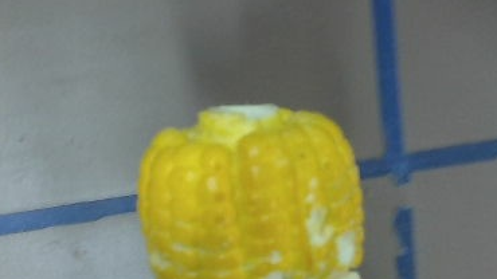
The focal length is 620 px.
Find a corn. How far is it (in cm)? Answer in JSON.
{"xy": [250, 197], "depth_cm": 12.8}
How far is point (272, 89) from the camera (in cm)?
29.1
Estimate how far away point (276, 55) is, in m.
0.29
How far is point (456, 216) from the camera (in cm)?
30.6
